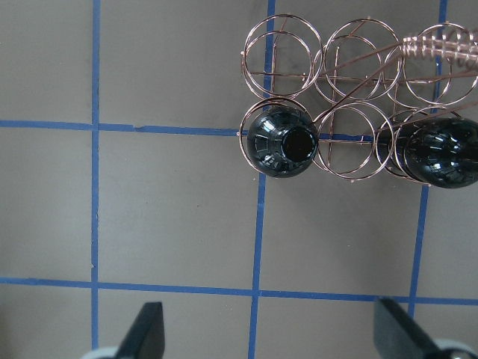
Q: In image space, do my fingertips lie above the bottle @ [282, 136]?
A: No.
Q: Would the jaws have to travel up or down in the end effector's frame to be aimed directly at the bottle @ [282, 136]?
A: Up.
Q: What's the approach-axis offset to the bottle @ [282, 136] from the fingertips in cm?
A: 10 centimetres.
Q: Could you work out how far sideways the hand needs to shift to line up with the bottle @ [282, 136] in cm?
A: Right by 2 centimetres.
